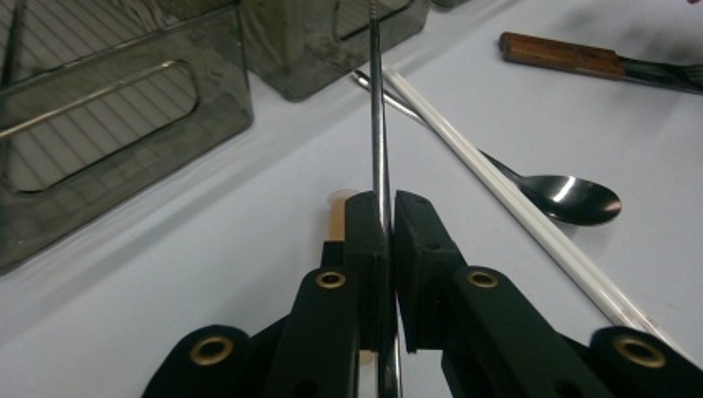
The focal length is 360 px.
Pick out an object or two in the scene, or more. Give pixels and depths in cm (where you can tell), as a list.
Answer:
- dark metal spoon [571,199]: 20.2 cm
- thin metal chopstick [377,125]

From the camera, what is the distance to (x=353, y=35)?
238 millimetres

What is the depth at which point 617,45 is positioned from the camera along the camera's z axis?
0.325 metres

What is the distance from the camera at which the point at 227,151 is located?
0.700ft

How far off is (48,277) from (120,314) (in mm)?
39

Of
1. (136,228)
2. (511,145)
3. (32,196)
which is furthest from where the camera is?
(511,145)

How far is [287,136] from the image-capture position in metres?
0.225

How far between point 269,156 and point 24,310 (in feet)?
0.434

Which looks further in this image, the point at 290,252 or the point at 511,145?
the point at 511,145

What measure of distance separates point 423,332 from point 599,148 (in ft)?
0.794

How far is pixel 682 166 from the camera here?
0.806 feet

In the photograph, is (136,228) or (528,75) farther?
(528,75)

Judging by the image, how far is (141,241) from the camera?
0.177 metres

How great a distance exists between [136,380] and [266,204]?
3.78 inches

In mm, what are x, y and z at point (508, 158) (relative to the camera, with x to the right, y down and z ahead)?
(102, -26, 234)

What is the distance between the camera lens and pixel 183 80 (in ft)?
0.790

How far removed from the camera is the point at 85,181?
0.162 metres

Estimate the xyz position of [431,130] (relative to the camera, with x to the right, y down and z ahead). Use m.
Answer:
(0.054, -0.046, 0.242)
